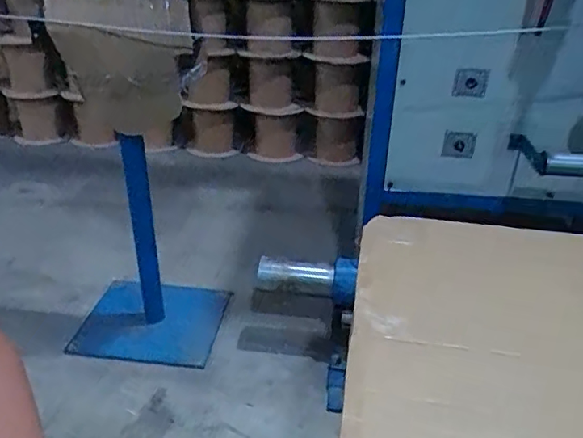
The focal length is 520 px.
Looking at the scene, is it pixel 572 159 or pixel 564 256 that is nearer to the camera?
pixel 564 256

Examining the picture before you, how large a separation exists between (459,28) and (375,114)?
1054 millimetres

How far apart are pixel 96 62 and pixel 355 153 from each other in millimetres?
1567

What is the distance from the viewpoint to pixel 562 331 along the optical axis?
0.790 metres

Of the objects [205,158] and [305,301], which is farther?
[205,158]

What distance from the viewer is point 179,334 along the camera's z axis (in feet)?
5.835

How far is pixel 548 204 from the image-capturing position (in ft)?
4.984

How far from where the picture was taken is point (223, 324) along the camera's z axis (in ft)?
5.909

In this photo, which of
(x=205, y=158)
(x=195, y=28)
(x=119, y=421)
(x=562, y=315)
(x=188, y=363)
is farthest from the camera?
(x=205, y=158)

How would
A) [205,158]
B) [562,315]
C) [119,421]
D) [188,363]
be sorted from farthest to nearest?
[205,158]
[188,363]
[119,421]
[562,315]

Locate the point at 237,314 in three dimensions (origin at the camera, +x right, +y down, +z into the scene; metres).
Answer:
(-0.190, 0.339, 1.825)

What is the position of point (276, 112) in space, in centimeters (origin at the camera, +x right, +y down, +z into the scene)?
(-8.0, -57.2, 277.7)

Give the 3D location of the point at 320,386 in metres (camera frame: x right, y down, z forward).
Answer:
(0.084, 0.492, 1.512)

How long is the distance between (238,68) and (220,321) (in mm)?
1500

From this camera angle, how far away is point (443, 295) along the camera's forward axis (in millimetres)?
841

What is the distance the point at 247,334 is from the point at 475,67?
3.551 ft

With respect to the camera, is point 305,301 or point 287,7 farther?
point 287,7

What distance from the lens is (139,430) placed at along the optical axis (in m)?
1.393

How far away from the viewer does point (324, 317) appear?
163.6 centimetres

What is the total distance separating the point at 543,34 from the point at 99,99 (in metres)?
1.172

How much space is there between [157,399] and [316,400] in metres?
0.448

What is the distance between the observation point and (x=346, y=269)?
1506 mm

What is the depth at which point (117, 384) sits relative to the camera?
1.496 meters
